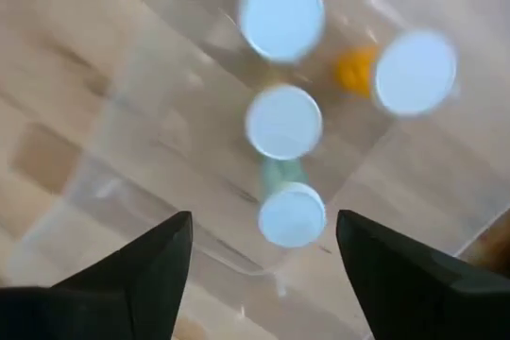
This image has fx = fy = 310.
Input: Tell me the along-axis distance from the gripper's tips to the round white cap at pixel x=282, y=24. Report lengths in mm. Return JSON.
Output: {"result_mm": 10}
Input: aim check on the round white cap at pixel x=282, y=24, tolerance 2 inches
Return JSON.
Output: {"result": false}
